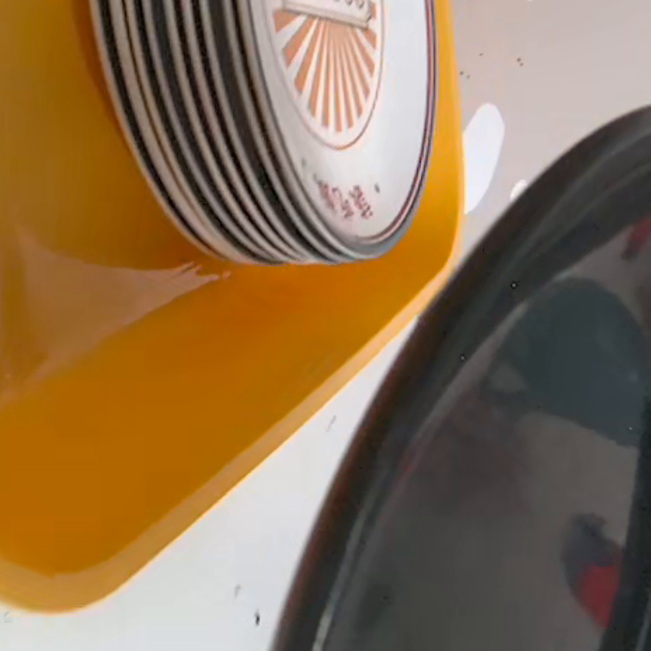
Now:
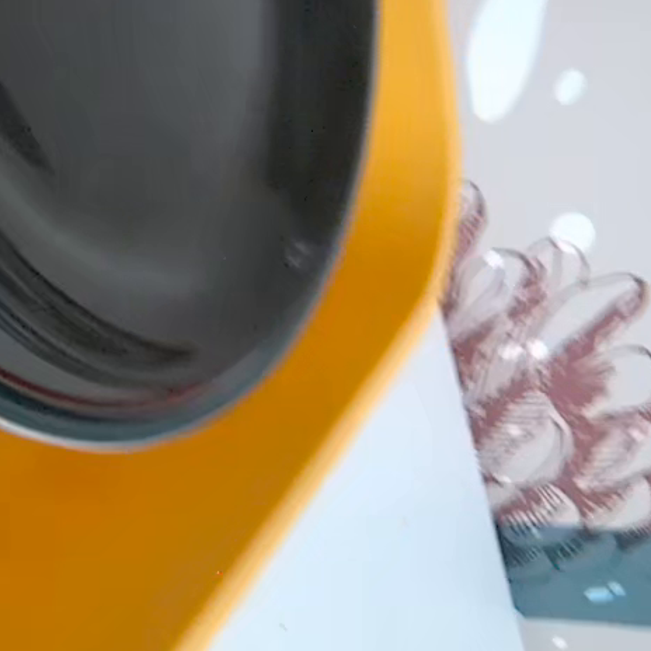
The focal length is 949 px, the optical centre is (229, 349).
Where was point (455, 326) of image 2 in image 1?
hidden
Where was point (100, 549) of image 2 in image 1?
[284, 337]
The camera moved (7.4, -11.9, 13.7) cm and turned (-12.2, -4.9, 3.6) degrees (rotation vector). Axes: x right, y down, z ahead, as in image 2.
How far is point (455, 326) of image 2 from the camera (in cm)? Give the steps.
Same point in image 1: hidden, so can't triangulate
Depth by eye ~ 48.8 cm
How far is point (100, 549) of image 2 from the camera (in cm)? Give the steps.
Same point in image 1: (284, 337)
Lens distortion: small, but non-square pixels can throw off triangulation
Depth by eye ~ 19.8 cm
